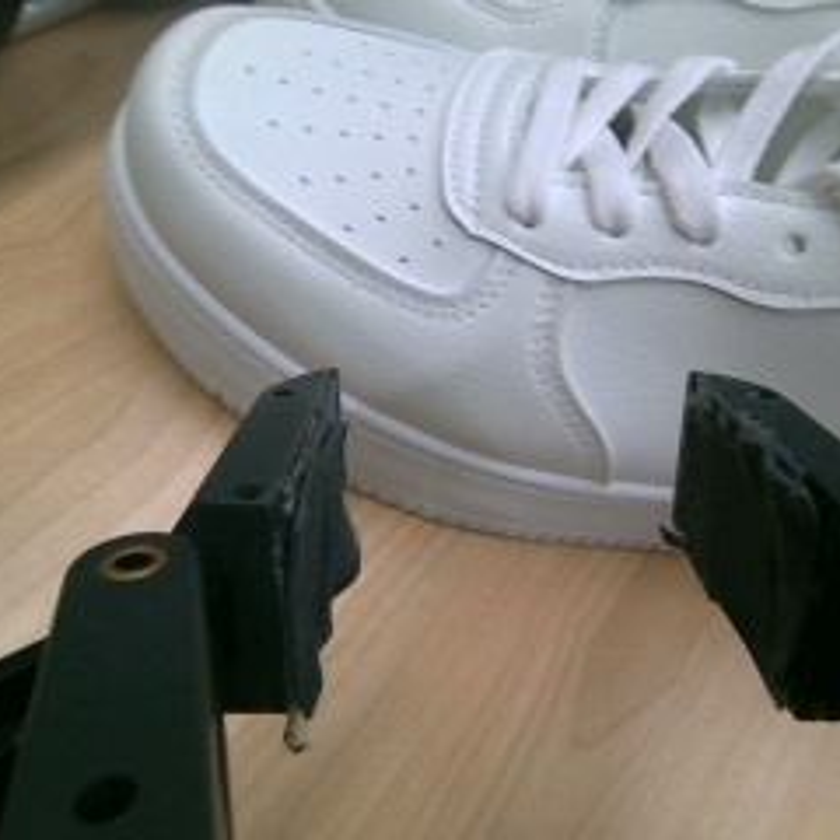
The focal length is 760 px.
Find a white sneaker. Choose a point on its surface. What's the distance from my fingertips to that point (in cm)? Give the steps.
Where the fingertips would meet: at (505, 433), depth ≈ 11.2 cm
White sneaker: at (393, 218), depth ≈ 14.9 cm
Forward = object depth - fingertip depth = 14.9 - 11.2 = 3.7 cm
Right of the fingertips ≈ -1.9 cm
Down from the fingertips ≈ -4.1 cm
Straight-line distance = √(forward² + right² + down²) = √(3.7² + (-1.9)² + (-4.1)²) = 5.8 cm
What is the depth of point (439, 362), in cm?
15.1
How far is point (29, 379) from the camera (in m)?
0.174
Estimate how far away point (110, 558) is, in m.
0.070
